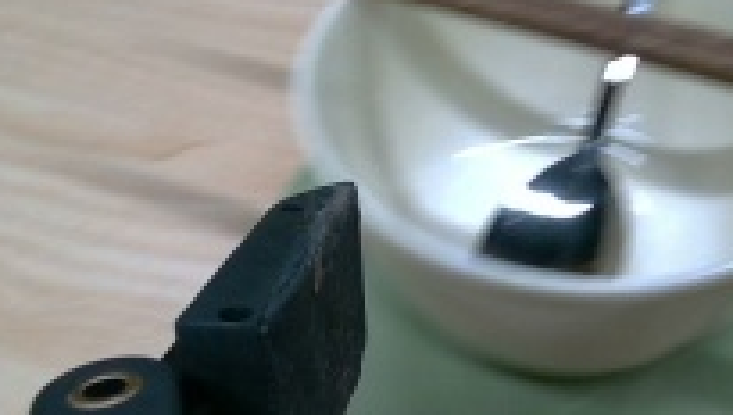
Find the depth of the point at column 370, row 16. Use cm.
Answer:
19.3 cm
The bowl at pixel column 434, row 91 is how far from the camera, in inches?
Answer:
8.4 in
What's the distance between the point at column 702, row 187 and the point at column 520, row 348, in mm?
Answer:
83 mm
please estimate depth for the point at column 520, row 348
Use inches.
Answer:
6.2 in
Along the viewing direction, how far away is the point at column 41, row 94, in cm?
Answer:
29.3 cm
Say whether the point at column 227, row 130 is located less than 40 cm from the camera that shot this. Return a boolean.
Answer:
True
